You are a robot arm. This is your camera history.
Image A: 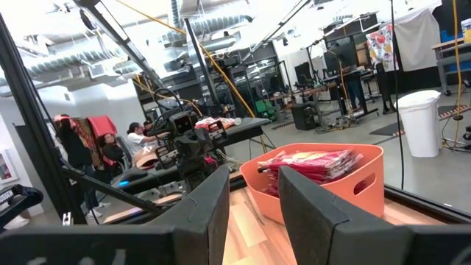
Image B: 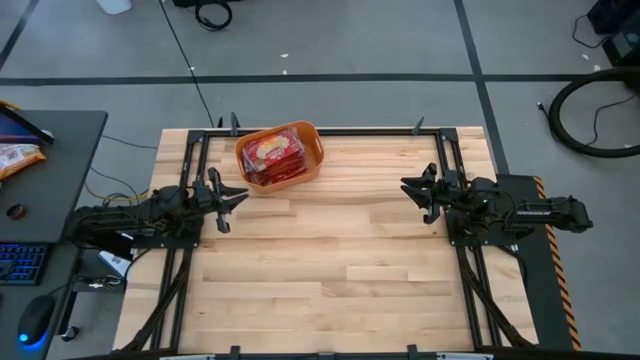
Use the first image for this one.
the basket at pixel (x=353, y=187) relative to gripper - right 172 millimetres, then down 148 millimetres, then forward 214 millimetres
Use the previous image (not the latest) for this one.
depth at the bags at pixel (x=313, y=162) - 458 millimetres
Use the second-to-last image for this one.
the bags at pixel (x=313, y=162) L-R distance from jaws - right 142 millimetres
